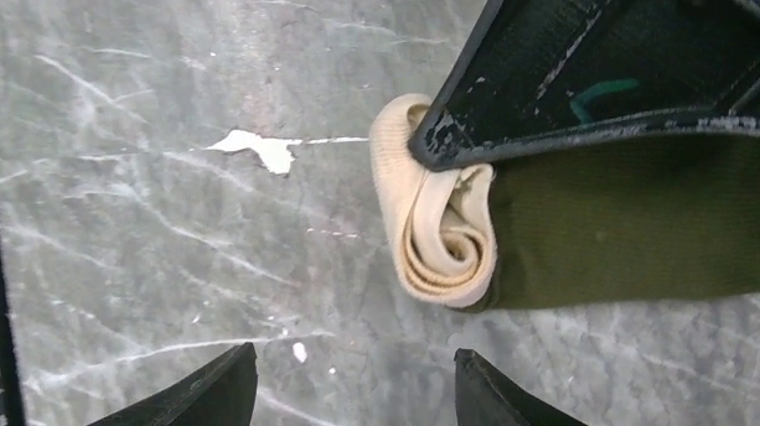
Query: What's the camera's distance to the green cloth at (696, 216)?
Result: 173 millimeters.
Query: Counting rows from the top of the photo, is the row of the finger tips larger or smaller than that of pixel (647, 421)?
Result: Smaller.
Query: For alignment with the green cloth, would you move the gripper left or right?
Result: Right.
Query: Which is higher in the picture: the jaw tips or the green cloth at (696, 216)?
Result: The green cloth at (696, 216).
